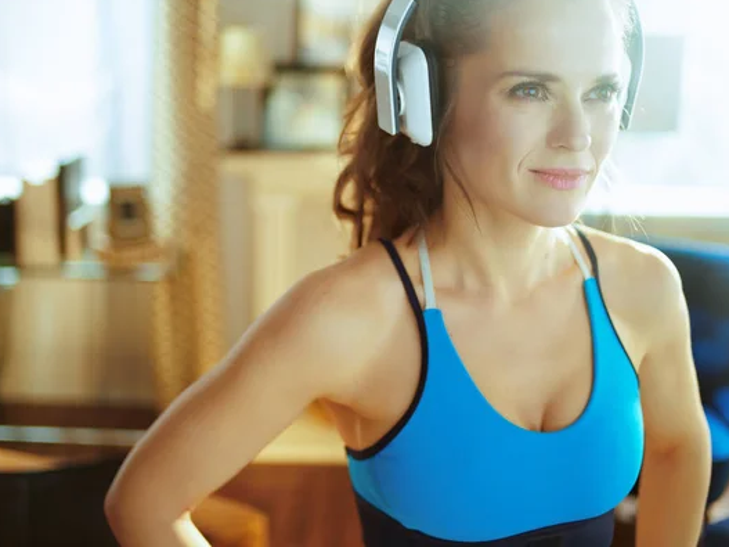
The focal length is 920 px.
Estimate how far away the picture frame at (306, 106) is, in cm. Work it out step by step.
Edge pixels: (304, 65), (304, 150)
Actual span ≈ 27.2 cm
Span in pixels = 150 − 65 = 85 px
Distance = focal length × actual span ÷ span in pixels = 920 × 27.2 ÷ 85 = 294.4 cm
